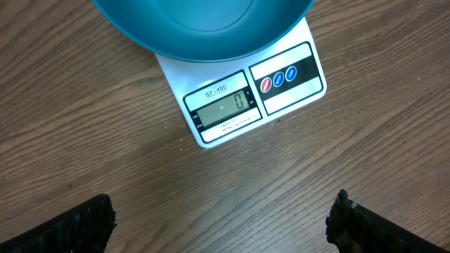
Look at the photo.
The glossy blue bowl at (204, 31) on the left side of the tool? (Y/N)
Y
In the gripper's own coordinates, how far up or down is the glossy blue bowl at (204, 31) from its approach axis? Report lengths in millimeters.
59 mm up
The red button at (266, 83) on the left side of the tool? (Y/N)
N
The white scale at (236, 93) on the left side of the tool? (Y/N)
N
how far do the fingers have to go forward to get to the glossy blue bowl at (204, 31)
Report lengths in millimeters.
152 mm
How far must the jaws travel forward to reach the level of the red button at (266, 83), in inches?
6.3 in
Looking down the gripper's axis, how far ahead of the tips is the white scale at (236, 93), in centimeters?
15.4 cm
